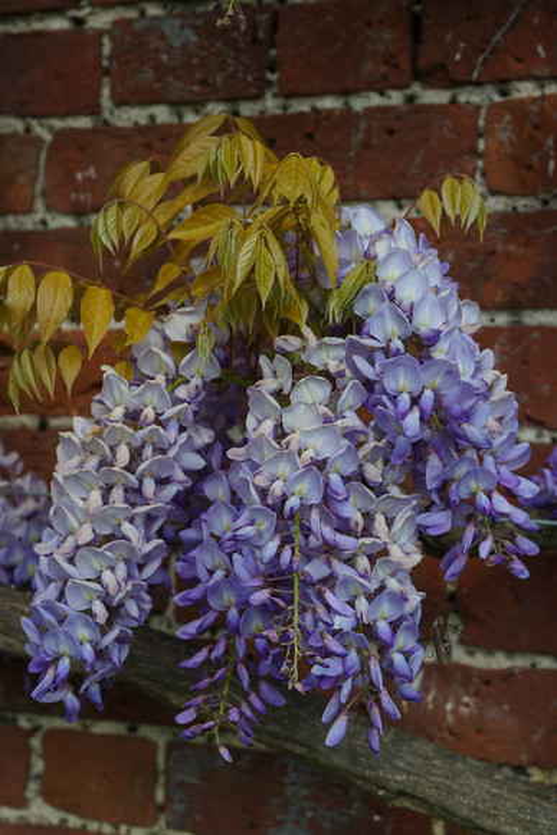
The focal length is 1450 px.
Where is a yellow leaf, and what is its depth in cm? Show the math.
Location: (325, 241)
Edges: (320, 200), (334, 285)
Span in pixels = √((334 - 320)² + (285 - 200)²) = 86 px
Real span ≈ 5.6 cm
Depth = focal length · real span / span in pixels = 1450 · 5.6 / 86 = 94.4 cm
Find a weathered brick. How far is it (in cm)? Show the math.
Location: (380, 146)
Edges: (262, 134), (475, 149)
Span in pixels = √((475 - 262)² + (149 - 134)²) = 214 px
Real span ≈ 17.8 cm
Depth = focal length · real span / span in pixels = 1450 · 17.8 / 214 = 120.6 cm
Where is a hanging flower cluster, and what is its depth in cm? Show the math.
Location: (114, 521)
Edges: (53, 700), (166, 343)
Span in pixels = √((166 - 53)² + (700 - 343)²) = 374 px
Real span ≈ 25.4 cm
Depth = focal length · real span / span in pixels = 1450 · 25.4 / 374 = 98.5 cm
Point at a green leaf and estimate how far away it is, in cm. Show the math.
Location: (53, 303)
Edges: (45, 344), (59, 272)
Span in pixels = √((59 - 45)² + (344 - 272)²) = 73 px
Real span ≈ 5.0 cm
Depth = focal length · real span / span in pixels = 1450 · 5.0 / 73 = 99.3 cm
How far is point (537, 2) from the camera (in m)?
1.18
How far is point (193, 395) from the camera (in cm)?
100.0
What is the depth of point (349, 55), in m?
1.22
